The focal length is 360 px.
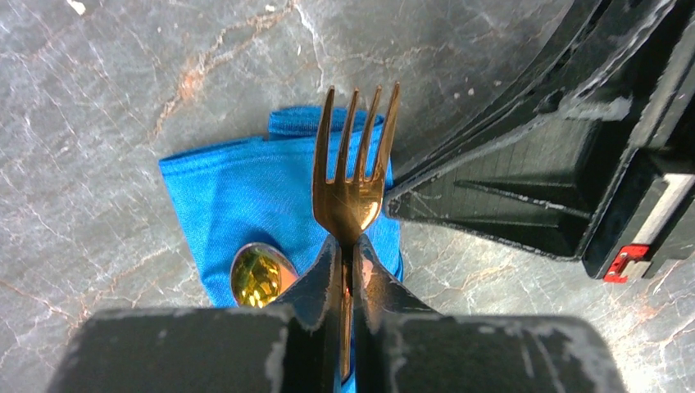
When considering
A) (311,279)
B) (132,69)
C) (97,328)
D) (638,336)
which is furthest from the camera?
(638,336)

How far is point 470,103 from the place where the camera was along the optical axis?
0.574 feet

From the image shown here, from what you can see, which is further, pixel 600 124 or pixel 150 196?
pixel 150 196

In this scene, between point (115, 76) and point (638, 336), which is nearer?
point (115, 76)

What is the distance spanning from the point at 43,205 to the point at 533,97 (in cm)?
23.0

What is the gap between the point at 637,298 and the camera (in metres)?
0.208

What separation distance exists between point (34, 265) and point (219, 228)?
107 millimetres

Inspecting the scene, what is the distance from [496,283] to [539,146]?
10.2 centimetres

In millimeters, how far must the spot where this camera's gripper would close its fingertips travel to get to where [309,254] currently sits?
38

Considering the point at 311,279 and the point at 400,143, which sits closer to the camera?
the point at 311,279

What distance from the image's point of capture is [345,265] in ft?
0.370

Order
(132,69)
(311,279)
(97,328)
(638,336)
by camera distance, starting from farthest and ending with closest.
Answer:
(638,336) > (132,69) > (311,279) > (97,328)

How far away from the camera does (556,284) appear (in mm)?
203

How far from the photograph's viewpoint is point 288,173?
0.548 feet

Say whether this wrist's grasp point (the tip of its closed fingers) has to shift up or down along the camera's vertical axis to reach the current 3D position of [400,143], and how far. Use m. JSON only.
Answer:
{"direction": "up", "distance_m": 0.046}

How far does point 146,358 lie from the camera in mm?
31

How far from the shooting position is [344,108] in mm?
173

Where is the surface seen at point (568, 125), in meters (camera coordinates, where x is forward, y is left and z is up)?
(0.120, -0.074, 0.025)

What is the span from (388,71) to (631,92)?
9.7cm

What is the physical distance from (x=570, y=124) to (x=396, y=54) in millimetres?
84

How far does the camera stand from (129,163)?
175 mm

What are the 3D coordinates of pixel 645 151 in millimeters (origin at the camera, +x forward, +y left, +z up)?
(106, -89, 14)

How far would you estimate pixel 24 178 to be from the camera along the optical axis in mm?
175

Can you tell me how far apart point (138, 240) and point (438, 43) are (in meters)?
0.181

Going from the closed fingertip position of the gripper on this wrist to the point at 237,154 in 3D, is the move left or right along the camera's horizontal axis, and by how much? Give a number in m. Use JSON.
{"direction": "left", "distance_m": 0.050}

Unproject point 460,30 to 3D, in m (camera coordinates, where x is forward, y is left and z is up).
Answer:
(0.166, -0.050, 0.079)

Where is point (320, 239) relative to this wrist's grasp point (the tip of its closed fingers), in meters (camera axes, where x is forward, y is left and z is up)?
(0.029, 0.014, -0.002)
